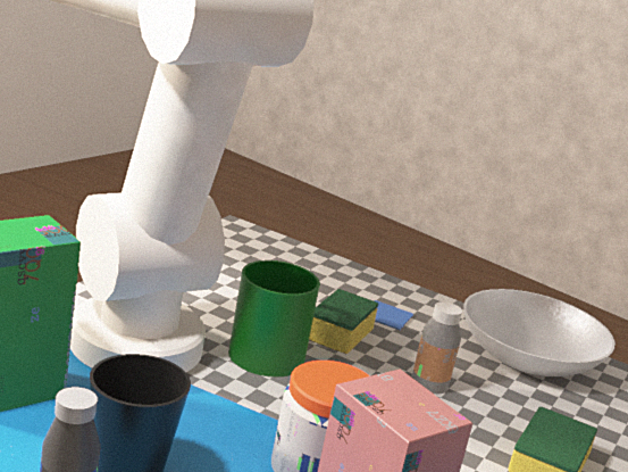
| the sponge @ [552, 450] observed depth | 104.1 cm |
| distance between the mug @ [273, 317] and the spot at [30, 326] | 26.1 cm |
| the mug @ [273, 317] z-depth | 111.2 cm |
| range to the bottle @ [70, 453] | 77.8 cm |
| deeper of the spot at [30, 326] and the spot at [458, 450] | the spot at [30, 326] |
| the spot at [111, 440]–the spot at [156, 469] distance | 5.2 cm |
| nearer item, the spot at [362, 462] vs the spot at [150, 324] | the spot at [362, 462] |
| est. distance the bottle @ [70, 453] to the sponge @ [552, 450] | 49.5 cm |
